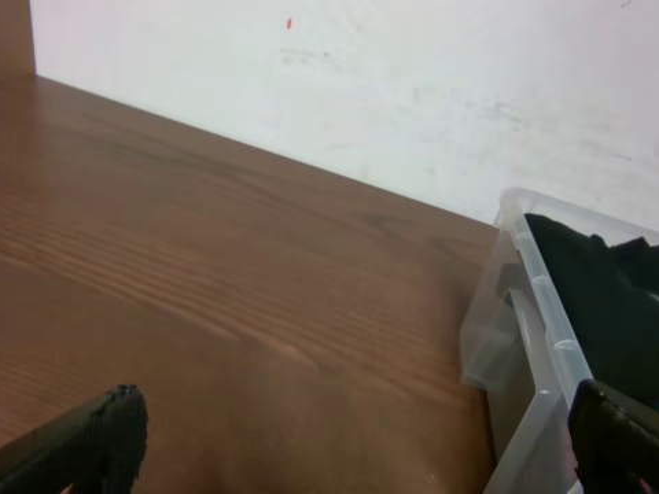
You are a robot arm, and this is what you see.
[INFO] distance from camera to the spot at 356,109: 57.1 centimeters.
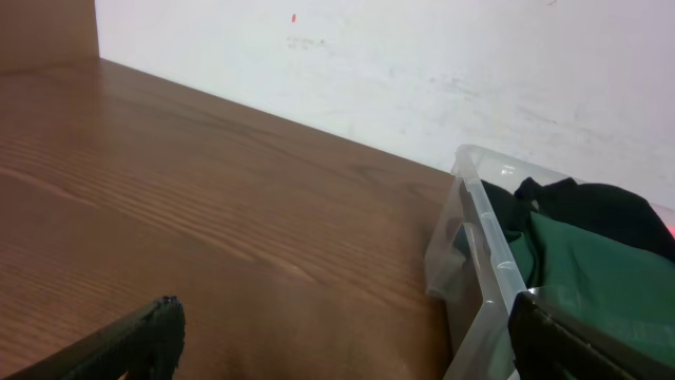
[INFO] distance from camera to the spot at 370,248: 38.6 centimeters.
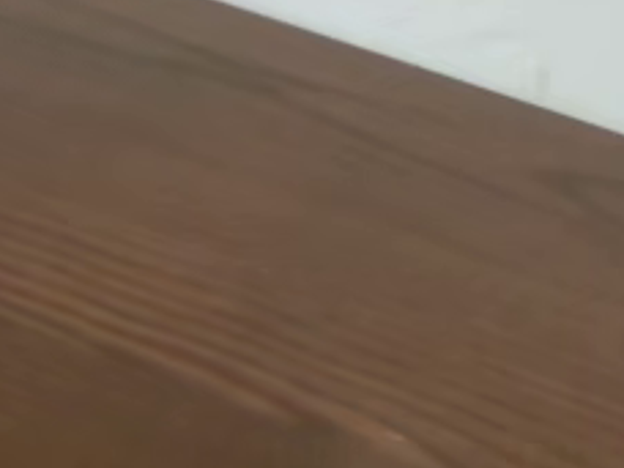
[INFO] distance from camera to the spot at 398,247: 43.5 centimeters.
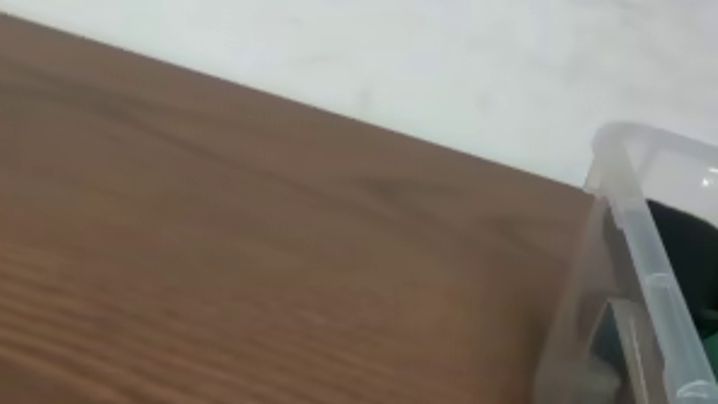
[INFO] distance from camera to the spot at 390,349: 38.9 centimeters.
